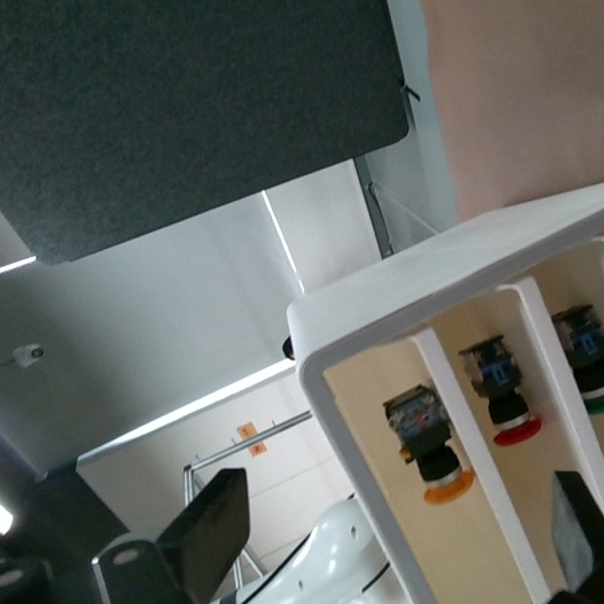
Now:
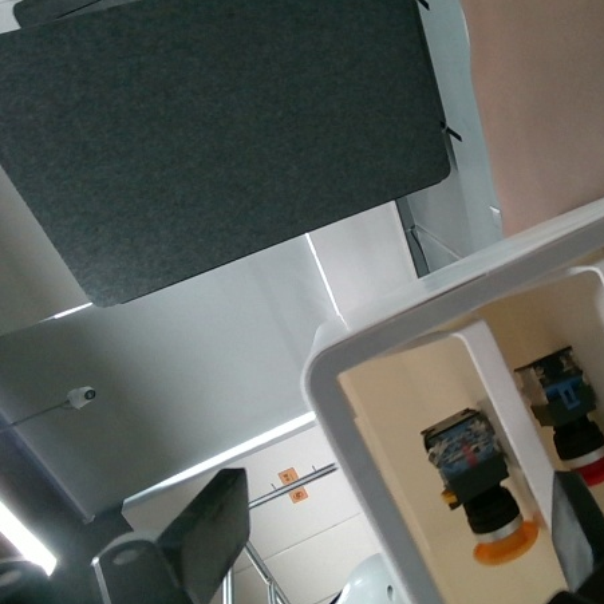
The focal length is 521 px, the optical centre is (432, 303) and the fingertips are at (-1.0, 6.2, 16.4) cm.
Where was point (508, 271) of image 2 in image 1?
[449, 292]
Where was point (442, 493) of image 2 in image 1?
[400, 451]
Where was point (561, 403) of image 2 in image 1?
[494, 381]
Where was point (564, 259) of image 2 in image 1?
[492, 280]
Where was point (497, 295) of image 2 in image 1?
[441, 309]
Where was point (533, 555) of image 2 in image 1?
[469, 495]
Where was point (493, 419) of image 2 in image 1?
[439, 396]
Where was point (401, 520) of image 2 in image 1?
[370, 474]
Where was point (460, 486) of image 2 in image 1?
[413, 446]
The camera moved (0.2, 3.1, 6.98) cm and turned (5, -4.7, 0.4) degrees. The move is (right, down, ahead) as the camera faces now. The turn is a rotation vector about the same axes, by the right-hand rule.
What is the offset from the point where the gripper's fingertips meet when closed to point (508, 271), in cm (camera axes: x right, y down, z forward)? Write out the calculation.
Same point in image 1: (449, 292)
Lens distortion: small
Corrected for the turn = (449, 292) rotated by (-5, 4.7, -0.4) degrees = (492, 337)
Disparity in y = 337 - 271 = 66 px
Pixels from centre = 337 - 303 = 34 px
Depth = (focal length * move down - pixels from centre * move ahead) / disparity = (521 * 3.1 - 34 * 6.98) / 66 = (1615.1 - 237.32) / 66 = 1377.78 / 66 = 20.9 cm
Right of the camera = (x - centre x) * depth / focal length = (508 - 432) * 20.9 / 521 = 3.0 cm
Down from the camera = (y - centre y) * depth / focal length = (271 - 303) * 20.9 / 521 = -1.3 cm
Offset = (right, down, depth) - fingertips = (3.0, -1.3, 20.9) - (-1.0, 6.2, 16.4) = (4.0, -7.5, 4.5) cm
Would closing now pinch that exact spot? no
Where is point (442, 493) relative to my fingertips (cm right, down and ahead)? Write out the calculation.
Same point in image 1: (400, 451)
Lens distortion: small
Corrected for the turn = (400, 451) rotated by (-5, 4.7, -0.4) degrees = (444, 501)
Disparity in y = 501 - 493 = 8 px, too small to triangulate
Depth by eye: about 28.2 cm
Right of the camera = (x - centre x) * depth / focal length = (442 - 432) * 28.2 / 521 = 0.5 cm
Down from the camera = (y - centre y) * depth / focal length = (493 - 303) * 28.2 / 521 = 10.3 cm
Offset = (right, down, depth) - fingertips = (0.5, 10.3, 28.2) - (-1.0, 6.2, 16.4) = (1.5, 4.1, 11.8) cm
Would closing now pinch that exact spot? no
